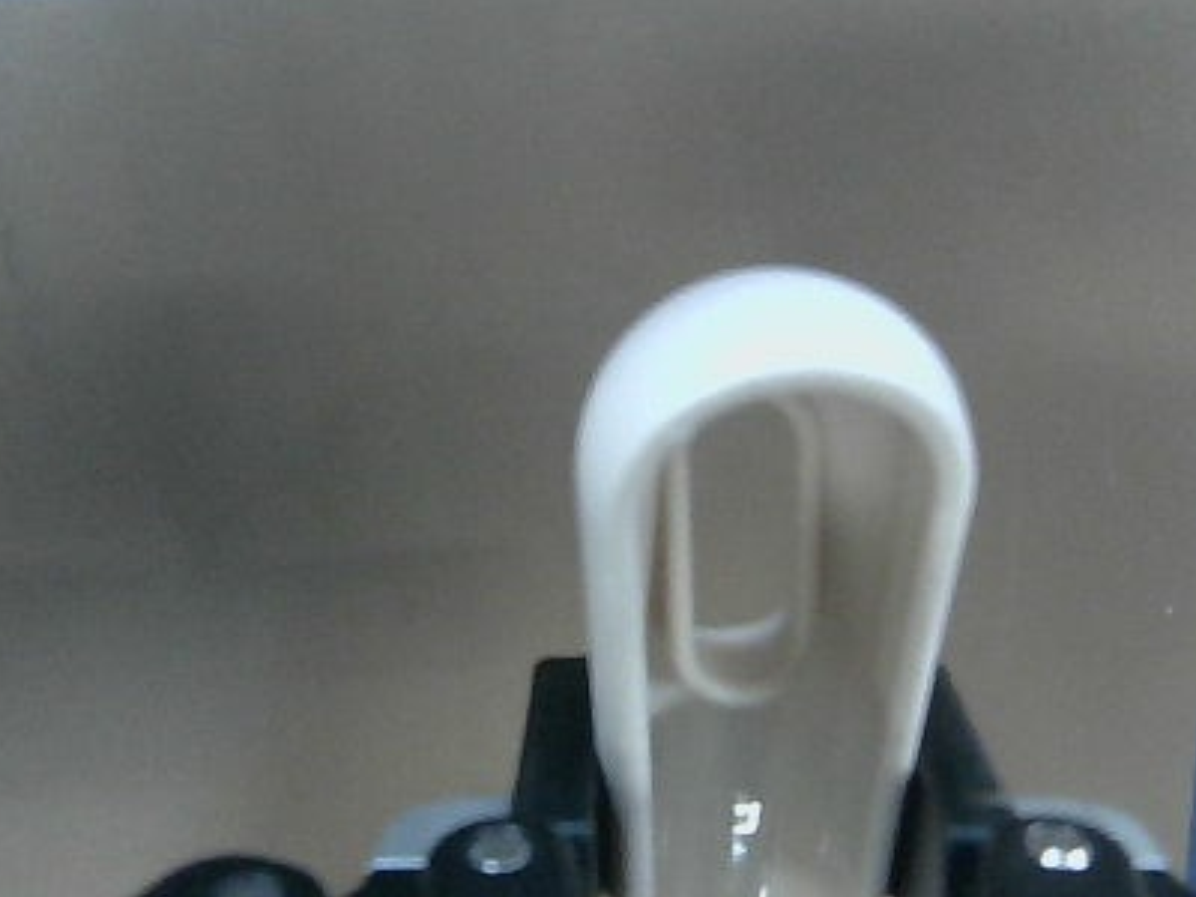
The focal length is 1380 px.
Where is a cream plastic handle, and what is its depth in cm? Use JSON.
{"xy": [757, 743], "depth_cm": 15.4}
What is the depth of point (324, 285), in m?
0.21
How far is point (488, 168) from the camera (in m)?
0.20
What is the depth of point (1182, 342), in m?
0.21
